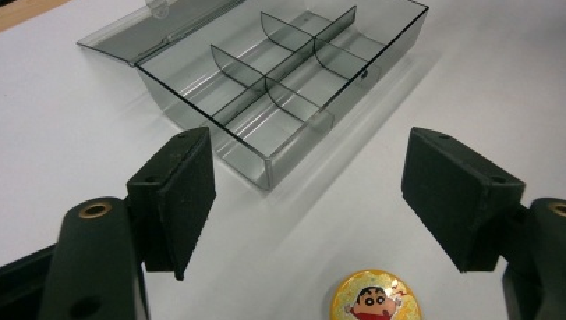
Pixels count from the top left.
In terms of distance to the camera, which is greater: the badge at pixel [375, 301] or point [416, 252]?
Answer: Point [416, 252].
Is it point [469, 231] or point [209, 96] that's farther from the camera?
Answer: Point [209, 96].
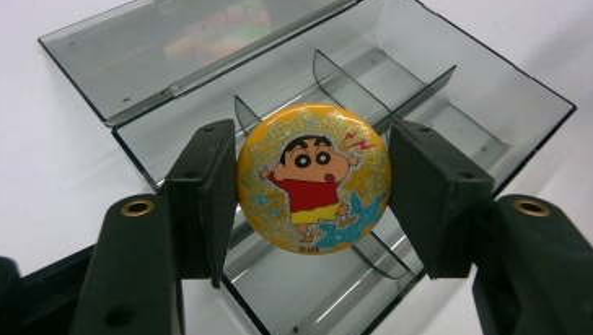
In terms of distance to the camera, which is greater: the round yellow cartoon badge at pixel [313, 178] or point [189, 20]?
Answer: Point [189, 20].
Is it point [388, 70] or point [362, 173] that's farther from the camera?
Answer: Point [388, 70].
